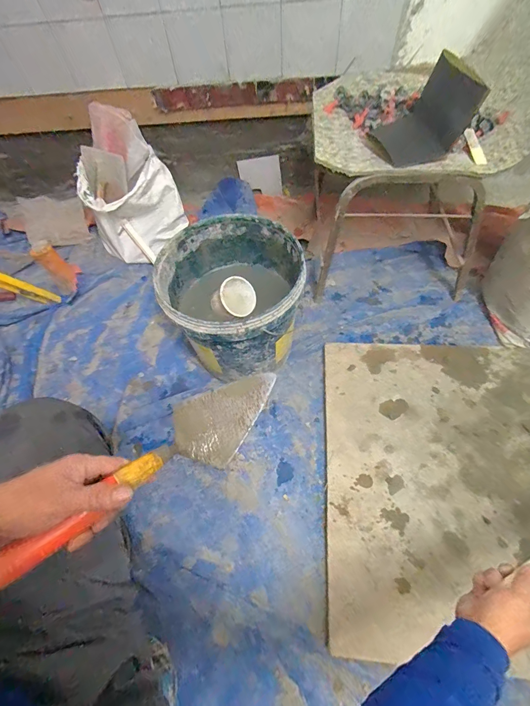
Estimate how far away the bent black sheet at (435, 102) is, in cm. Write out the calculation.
Opposite edges: (473, 71), (388, 163)
True span ≈ 26.4 cm
Apparent span = √((473 − 388)² + (163 − 71)²) = 125 px
Focal length ≈ 320 px
Distance from the camera = focal length × true span ÷ apparent span = 320 × 26.4 ÷ 125 = 67.6 cm
